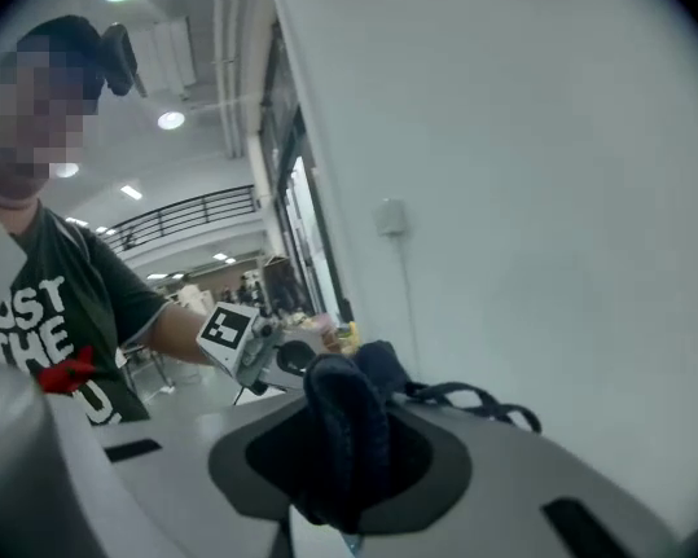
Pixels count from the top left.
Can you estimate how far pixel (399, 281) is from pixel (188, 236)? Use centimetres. 517.2 centimetres.
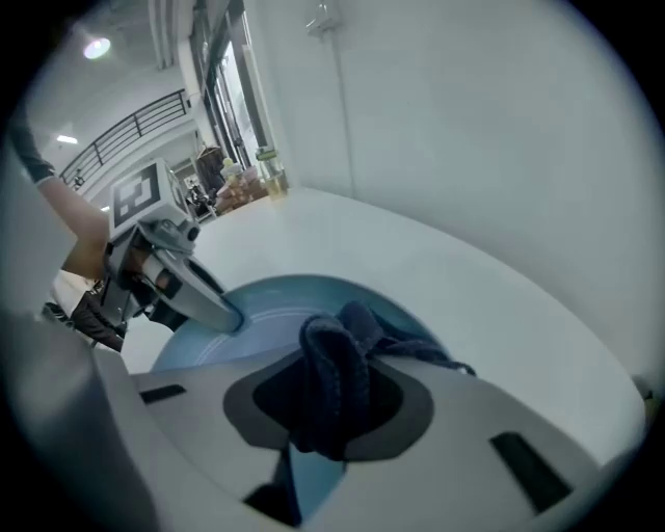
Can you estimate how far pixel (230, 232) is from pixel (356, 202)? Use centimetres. 36.2 centimetres.
